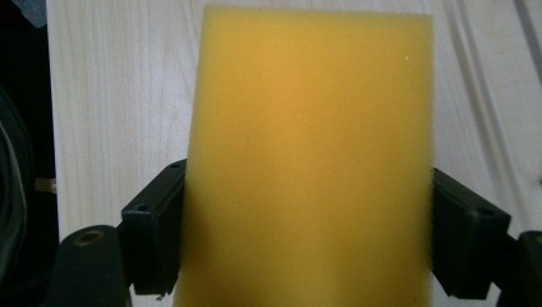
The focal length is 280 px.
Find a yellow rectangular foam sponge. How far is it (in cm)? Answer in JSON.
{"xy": [307, 223], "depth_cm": 7.2}
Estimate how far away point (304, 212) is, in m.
0.07
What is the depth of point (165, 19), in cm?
15.6
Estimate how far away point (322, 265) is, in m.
0.07
